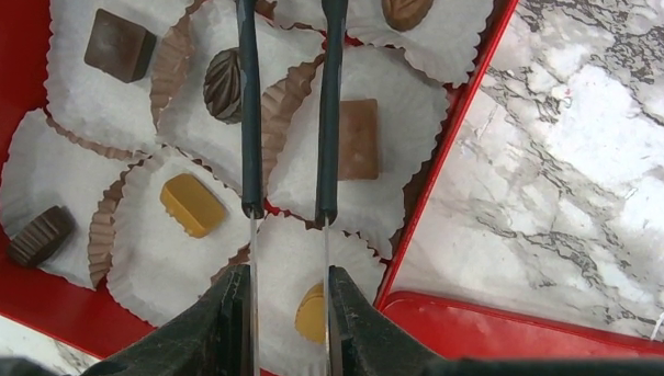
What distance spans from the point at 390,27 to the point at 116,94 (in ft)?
0.451

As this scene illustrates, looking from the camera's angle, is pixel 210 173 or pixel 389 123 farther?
pixel 210 173

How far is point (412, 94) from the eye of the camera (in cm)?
21.7

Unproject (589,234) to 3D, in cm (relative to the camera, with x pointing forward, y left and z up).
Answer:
(23.2, -12.3, -2.2)

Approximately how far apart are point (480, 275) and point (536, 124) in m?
0.078

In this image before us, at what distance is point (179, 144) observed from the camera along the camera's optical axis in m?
0.237

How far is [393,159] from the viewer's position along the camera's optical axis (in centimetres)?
22.0

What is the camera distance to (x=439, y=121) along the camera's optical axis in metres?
0.212

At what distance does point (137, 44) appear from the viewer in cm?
22.1

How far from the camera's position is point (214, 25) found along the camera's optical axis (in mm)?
224

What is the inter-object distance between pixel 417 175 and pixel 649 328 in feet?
0.468

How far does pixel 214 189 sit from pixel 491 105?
0.141m

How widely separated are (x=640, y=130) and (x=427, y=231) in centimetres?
10.5

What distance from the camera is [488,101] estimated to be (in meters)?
0.228

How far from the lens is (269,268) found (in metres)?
0.244

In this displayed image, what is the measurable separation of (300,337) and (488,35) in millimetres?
168

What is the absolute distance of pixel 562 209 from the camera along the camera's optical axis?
0.232 metres

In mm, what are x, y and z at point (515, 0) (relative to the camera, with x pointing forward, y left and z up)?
(161, -59, 61)

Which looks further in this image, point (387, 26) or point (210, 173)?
point (210, 173)

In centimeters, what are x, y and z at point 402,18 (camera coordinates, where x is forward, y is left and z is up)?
(21.0, -3.0, 7.3)
